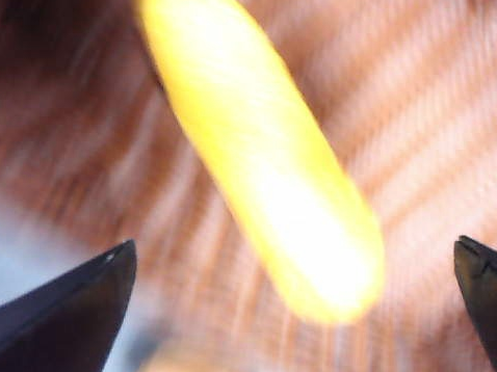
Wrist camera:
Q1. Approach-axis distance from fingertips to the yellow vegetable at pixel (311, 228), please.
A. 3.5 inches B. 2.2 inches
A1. B. 2.2 inches

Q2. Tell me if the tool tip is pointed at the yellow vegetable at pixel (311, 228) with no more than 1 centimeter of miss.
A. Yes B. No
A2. B. No

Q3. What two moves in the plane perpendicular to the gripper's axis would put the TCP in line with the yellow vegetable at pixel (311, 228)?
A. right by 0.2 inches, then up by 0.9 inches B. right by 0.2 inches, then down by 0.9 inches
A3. B. right by 0.2 inches, then down by 0.9 inches

